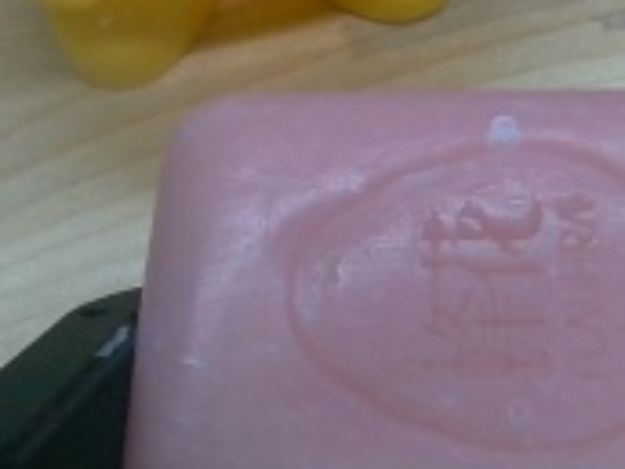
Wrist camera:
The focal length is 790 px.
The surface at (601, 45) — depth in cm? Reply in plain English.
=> About 16.8 cm from the camera.
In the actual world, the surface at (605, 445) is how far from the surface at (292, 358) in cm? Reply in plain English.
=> About 3.1 cm apart.
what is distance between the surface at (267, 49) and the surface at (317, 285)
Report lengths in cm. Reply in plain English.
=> Just about 10.9 cm.
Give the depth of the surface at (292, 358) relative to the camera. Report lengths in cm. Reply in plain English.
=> I'd estimate 7.7 cm.
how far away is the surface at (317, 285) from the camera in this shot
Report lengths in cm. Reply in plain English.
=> Somewhere near 7.9 cm.
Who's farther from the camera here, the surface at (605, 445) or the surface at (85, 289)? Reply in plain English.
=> the surface at (85, 289)
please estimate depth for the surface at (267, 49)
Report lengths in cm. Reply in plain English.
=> Depth: 17.8 cm.
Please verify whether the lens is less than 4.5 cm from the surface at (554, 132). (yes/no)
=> no
